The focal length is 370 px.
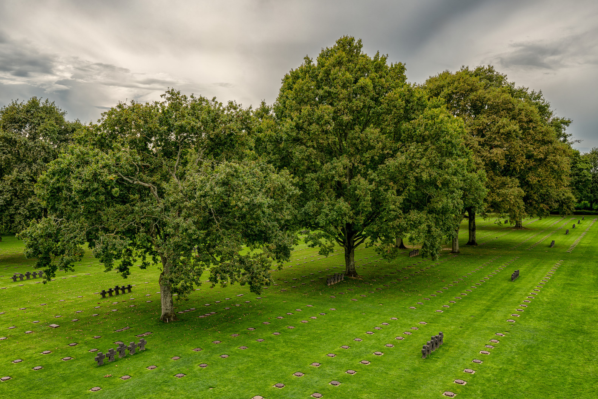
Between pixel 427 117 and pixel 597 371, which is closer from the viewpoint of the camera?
pixel 597 371

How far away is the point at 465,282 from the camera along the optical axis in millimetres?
26397

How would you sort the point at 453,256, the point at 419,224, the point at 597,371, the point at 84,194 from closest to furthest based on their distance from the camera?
the point at 597,371
the point at 84,194
the point at 419,224
the point at 453,256

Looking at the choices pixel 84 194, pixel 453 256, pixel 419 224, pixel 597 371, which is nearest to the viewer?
pixel 597 371

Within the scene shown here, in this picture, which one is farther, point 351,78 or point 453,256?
point 453,256

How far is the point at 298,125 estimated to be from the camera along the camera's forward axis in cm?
2384

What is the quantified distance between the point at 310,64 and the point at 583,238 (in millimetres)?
44776

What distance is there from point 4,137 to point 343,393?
3924 centimetres

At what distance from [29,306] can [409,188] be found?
23.4 meters

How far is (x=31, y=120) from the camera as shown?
121 feet

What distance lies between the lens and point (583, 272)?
29.2 m

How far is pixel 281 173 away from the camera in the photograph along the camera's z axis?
71.3ft

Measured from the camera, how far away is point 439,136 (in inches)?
969

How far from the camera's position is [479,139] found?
3592 centimetres

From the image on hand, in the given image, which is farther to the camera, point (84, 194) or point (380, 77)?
point (380, 77)

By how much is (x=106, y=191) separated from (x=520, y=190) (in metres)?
34.6

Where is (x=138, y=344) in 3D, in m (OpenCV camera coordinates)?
(-6.53, 5.89, 15.13)

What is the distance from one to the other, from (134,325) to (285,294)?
9161 mm

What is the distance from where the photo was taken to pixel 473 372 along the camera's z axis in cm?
1329

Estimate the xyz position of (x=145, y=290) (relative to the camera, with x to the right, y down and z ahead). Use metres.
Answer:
(-10.35, 6.10, 25.01)

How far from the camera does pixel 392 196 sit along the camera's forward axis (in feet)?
73.2

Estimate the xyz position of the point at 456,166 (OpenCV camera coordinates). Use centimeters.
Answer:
(1079, -225, 2548)

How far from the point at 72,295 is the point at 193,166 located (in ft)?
44.2
